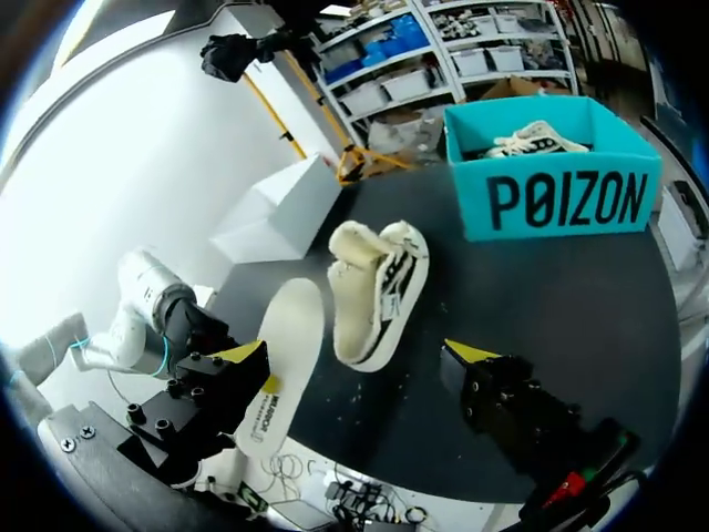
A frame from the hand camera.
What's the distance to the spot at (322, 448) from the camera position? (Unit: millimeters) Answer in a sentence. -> Looking through the camera, the spot at (322, 448) is about 262 mm away.
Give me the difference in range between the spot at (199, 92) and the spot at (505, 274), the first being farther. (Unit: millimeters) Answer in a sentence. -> From the camera, the spot at (199, 92) is more distant than the spot at (505, 274) by 920 mm.
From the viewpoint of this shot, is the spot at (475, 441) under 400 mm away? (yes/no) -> Yes.
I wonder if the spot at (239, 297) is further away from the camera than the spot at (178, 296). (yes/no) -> Yes.
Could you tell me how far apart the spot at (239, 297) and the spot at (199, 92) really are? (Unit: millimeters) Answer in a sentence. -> The actual distance between the spot at (239, 297) and the spot at (199, 92) is close to 1889 mm.
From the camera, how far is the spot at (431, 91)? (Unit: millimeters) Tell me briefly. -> The depth of the spot at (431, 91) is 1594 mm.
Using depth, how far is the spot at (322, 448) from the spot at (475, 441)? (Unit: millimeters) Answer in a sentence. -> The distance separating the spot at (322, 448) and the spot at (475, 441) is roughly 212 mm.
